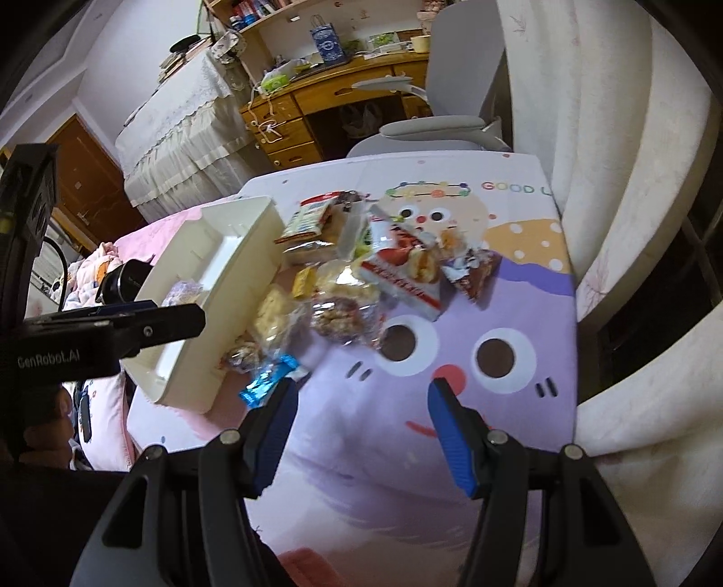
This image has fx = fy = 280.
Ranking the spot at (250,86) and the spot at (199,337) by depth, the farther comes out as the spot at (250,86).
By my estimate, the spot at (544,332) is 24 centimeters from the camera.
In camera coordinates, the spot at (162,215) has a depth of 181 centimeters.
Relative to the camera, the spot at (501,141) sits at a depth of 54 centimeters.
The camera sees the spot at (383,165) at a depth of 46 centimeters.
